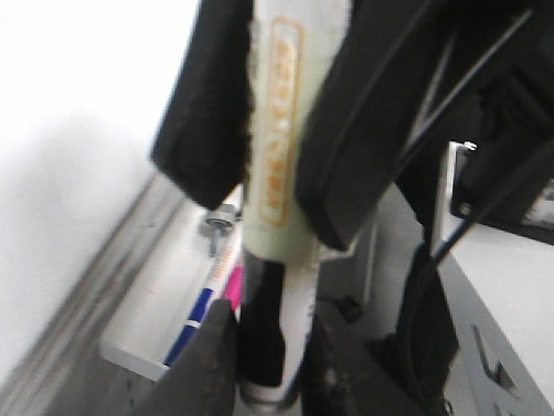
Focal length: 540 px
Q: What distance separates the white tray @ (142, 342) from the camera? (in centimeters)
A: 38.5 cm
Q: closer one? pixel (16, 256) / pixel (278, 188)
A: pixel (278, 188)
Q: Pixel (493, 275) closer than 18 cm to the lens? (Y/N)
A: N
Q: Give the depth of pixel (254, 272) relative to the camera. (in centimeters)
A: 9.4 cm
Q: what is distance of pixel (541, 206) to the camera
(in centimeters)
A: 40.2 cm
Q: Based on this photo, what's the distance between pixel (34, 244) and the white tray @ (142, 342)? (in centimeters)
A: 19.3 cm
